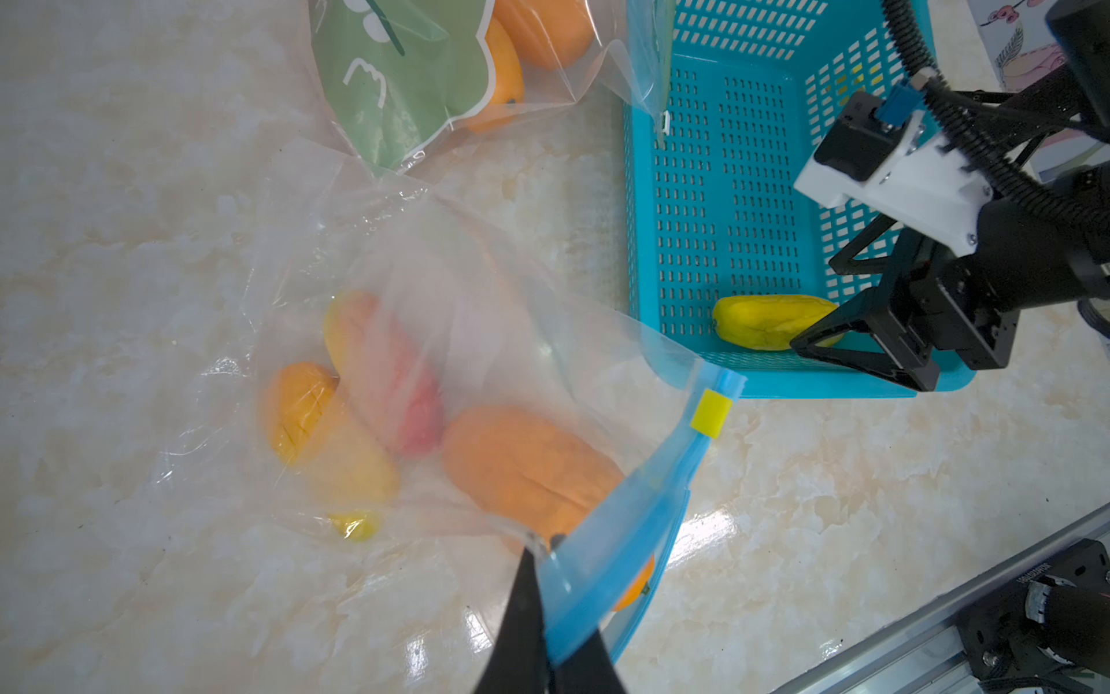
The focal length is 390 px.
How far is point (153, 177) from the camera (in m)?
0.287
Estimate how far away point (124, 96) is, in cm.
29.0
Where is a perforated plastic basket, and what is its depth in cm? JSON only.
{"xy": [772, 61], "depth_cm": 39.3}
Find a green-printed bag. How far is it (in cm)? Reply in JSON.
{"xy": [429, 68], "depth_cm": 24.8}
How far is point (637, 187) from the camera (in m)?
0.239
